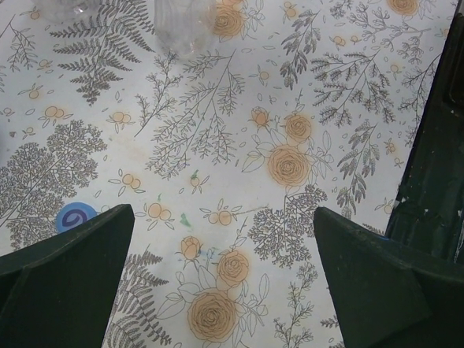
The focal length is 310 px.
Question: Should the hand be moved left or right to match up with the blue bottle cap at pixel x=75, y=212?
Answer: Left, judging by the image.

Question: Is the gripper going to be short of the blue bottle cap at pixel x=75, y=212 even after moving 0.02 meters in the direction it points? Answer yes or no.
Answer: Yes

